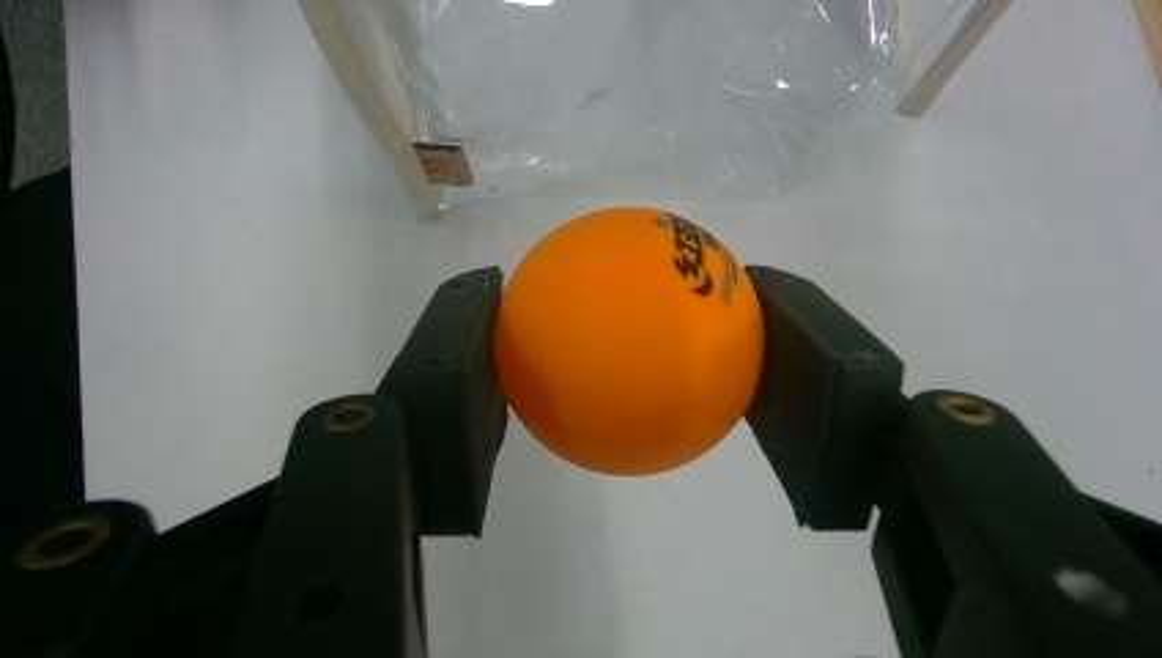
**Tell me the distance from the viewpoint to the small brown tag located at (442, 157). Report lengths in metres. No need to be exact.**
approximately 0.22 metres

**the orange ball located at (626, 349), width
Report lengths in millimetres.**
approximately 41 millimetres

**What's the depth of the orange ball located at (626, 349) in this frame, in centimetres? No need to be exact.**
approximately 8 centimetres

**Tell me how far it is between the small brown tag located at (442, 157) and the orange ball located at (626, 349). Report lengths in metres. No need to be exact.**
approximately 0.16 metres

